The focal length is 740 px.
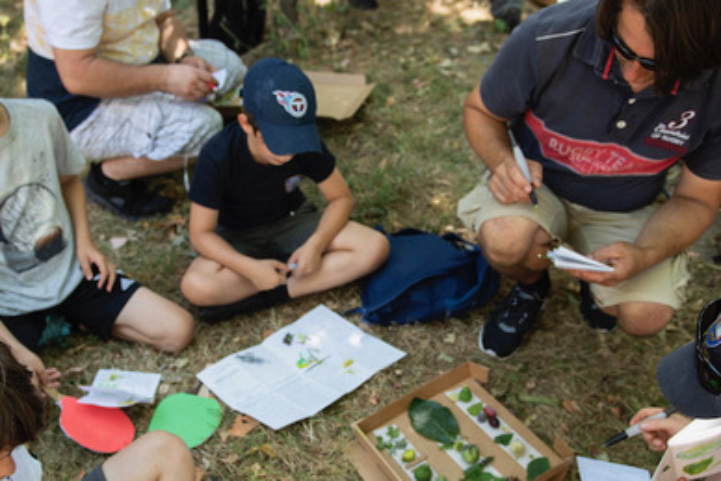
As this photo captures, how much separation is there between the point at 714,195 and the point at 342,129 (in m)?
2.17

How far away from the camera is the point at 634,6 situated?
2238 millimetres

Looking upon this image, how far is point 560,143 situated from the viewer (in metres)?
2.81

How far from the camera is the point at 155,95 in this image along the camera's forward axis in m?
3.75

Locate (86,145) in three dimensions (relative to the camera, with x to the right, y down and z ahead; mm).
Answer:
(-1367, -471, 3638)

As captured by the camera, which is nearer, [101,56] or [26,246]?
[26,246]

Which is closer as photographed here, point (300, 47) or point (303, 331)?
point (303, 331)

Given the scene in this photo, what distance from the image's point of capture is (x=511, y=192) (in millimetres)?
2818

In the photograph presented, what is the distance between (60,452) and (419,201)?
2.11 metres

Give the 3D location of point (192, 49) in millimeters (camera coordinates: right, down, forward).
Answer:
(-931, -1049, 4105)

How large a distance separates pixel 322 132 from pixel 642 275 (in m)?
2.12

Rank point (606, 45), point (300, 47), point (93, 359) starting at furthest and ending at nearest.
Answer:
point (300, 47) > point (93, 359) > point (606, 45)

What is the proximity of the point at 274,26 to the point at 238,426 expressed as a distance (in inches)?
127

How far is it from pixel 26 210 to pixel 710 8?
2.43 meters

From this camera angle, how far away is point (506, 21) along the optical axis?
506cm

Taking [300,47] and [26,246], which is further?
[300,47]

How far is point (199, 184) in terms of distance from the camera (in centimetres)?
305

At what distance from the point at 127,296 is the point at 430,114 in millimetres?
2182

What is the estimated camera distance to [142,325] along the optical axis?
3048 mm

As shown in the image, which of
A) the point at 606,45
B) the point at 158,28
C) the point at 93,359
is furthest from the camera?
the point at 158,28

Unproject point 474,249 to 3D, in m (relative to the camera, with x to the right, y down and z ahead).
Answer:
(0.50, 0.05, 3.32)

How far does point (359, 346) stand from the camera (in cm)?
307

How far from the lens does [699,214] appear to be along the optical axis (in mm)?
2711
